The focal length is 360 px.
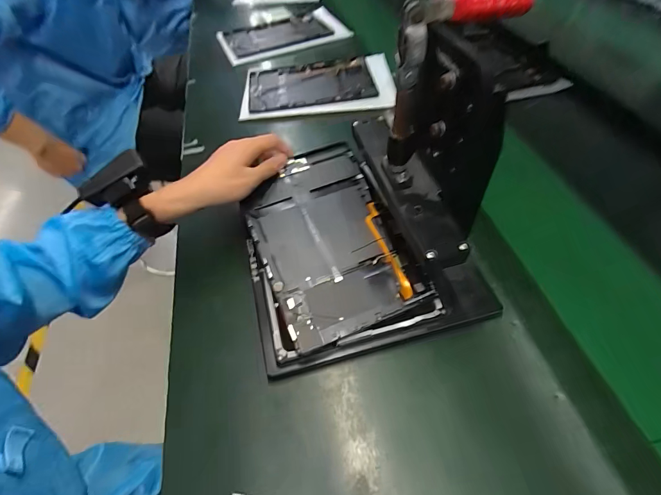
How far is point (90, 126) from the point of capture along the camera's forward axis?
85.3cm

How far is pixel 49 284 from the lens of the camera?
0.36 m

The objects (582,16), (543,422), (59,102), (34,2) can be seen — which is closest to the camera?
(543,422)

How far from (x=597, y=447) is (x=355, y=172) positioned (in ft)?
1.16

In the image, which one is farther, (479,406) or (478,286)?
(478,286)

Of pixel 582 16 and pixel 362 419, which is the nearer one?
pixel 362 419

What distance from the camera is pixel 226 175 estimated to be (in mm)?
390

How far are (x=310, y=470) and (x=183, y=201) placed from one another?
0.29 metres

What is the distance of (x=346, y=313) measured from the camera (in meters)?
0.35

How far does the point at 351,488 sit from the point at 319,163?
351 mm

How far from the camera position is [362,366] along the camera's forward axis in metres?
0.34

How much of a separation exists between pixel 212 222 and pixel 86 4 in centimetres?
71.1

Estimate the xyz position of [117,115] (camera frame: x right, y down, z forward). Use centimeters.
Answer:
(-51.9, -32.2, 87.6)

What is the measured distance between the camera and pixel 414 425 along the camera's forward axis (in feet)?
1.01

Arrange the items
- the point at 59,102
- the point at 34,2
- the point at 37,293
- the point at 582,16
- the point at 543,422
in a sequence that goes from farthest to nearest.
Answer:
the point at 582,16 > the point at 59,102 > the point at 34,2 > the point at 37,293 > the point at 543,422

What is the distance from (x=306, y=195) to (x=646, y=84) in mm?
1271

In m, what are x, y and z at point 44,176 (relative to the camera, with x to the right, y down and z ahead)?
(-0.605, -0.151, 0.759)

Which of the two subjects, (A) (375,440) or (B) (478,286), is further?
(B) (478,286)

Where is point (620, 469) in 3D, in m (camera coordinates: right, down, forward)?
(0.223, 0.171, 0.276)

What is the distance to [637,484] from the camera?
0.883ft

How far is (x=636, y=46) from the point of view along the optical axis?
1033mm

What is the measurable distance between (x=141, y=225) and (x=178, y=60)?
2.595 feet

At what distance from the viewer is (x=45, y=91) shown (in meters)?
0.77
